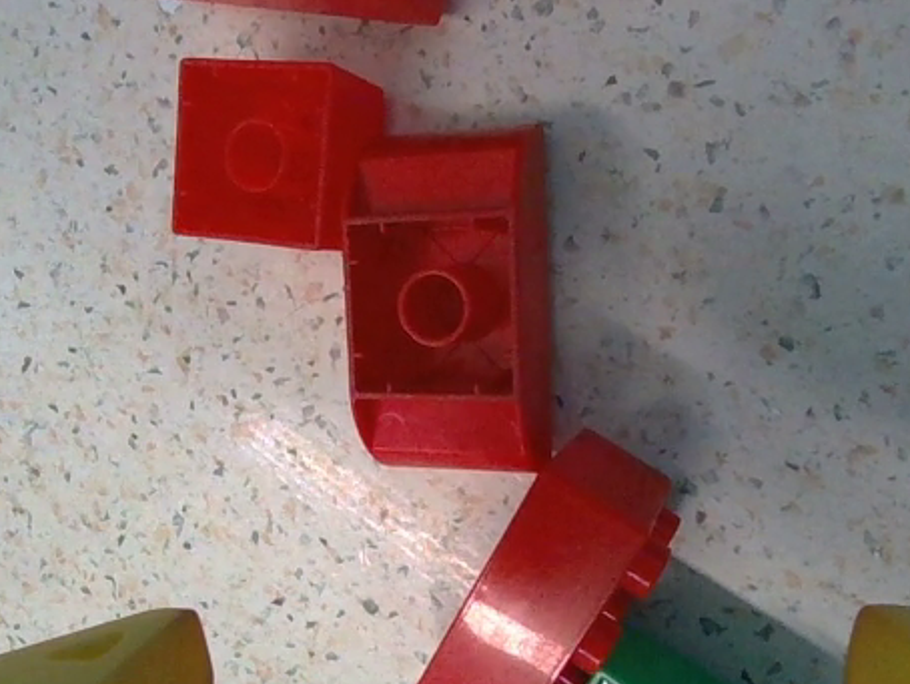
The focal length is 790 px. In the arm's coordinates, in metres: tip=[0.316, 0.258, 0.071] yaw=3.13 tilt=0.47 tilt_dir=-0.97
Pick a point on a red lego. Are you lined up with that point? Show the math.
Red lego: at (532, 650)
Going straight down, the gripper lands at: (577, 568)
Gap right in the picture ≈ -0.007 m
Gap up in the picture ≈ -0.014 m
Picture right, in the arm's axes = (cos(yaw), sin(yaw)) = (cos(3.13), sin(3.13)) = (-1.000, 0.012)
Picture up, in the arm's axes = (-sin(yaw), cos(yaw)) = (-0.012, -1.000)
Move = gap right * picture right + gap up * picture up = -0.007 * (-1.000, 0.012) + (-0.014) * (-0.012, -1.000) = (0.007, 0.014) m
Goal = tip + move = (0.316, 0.258) + (0.007, 0.014) = (0.323, 0.272) m
Distance to move = sqrt(0.007^2 + 0.014^2) = 0.016 m
Lined up (within 0.02 m)? 0.016 < 0.02, so yes
